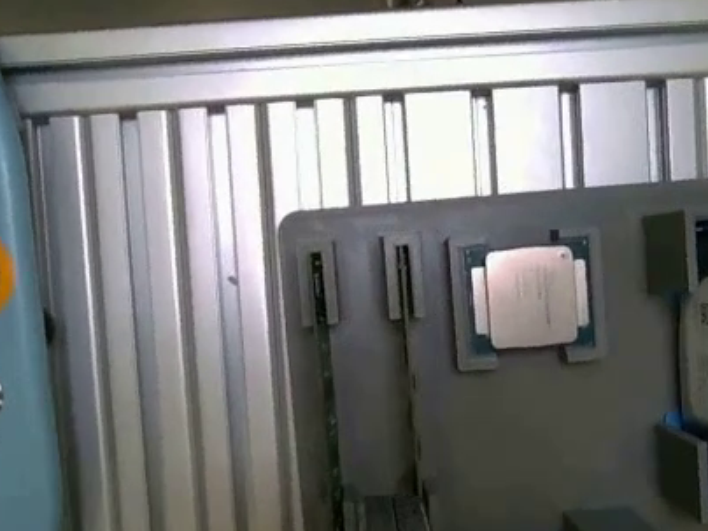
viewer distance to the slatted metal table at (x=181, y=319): 31.7cm
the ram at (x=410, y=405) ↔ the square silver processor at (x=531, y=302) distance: 6.9cm
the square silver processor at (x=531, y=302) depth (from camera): 29.6cm
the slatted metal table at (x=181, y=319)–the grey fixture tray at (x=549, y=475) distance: 18.2cm
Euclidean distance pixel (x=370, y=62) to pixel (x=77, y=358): 19.2cm
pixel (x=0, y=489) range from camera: 27.1cm
